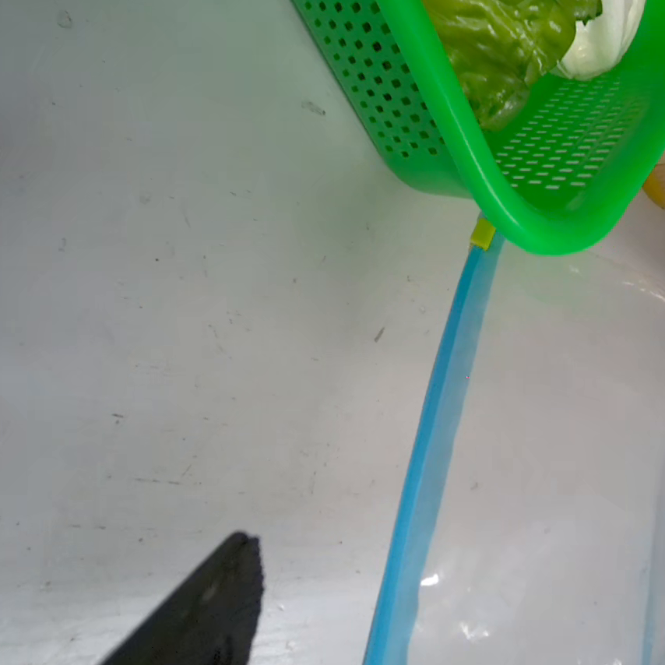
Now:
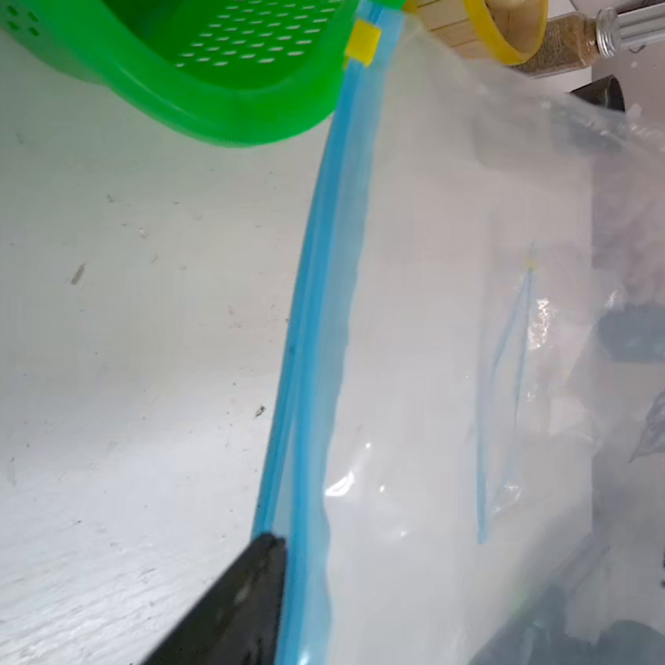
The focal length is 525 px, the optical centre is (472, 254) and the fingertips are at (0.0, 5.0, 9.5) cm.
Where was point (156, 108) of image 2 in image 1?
[497, 217]
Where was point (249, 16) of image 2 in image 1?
[532, 150]
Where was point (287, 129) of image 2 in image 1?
[570, 245]
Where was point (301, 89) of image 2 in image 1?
[582, 213]
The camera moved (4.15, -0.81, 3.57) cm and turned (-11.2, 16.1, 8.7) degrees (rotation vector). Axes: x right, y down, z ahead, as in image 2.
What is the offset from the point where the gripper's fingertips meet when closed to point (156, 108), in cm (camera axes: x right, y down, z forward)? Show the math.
Match in image 1: (497, 217)
Lens distortion: small
Corrected for the turn = (497, 217) rotated by (11.2, -16.1, -8.7) degrees = (331, 116)
Parallax in x = 331 − 156 = 175 px
Pixels from centre = 331 − 472 = -141 px
Depth = (focal length × move right − pixels from centre × move ahead) / parallax = (525 × 4.15 − (-141) × 3.57) / 175 = (2178.75 − (-503.37)) / 175 = 2682.12 / 175 = 15.3 cm
Right of the camera ≈ -9.2 cm
Down from the camera ≈ -4.0 cm
Offset = (right, down, depth) − fingertips = (-9.2, -4.0, 15.3) − (0.0, 5.0, 9.5) = (-9.2, -9.0, 5.8) cm
Between the fingers? no
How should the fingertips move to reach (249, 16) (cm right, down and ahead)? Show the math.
Match in image 1: (532, 150)
Lens distortion: small
Corrected for the turn = (532, 150) rotated by (11.2, -16.1, -8.7) degrees = (356, 38)
Parallax in x = 356 − 249 = 107 px
Pixels from centre = 356 − 472 = -116 px
Depth = (focal length × move right − pixels from centre × move ahead) / parallax = (525 × 4.15 − (-116) × 3.57) / 107 = (2178.75 − (-414.12)) / 107 = 2592.87 / 107 = 24.2 cm
Right of the camera ≈ -10.3 cm
Down from the camera ≈ -10.3 cm
Offset = (right, down, depth) − fingertips = (-10.3, -10.3, 24.2) − (0.0, 5.0, 9.5) = (-10.3, -15.3, 14.7) cm
Between the fingers? no
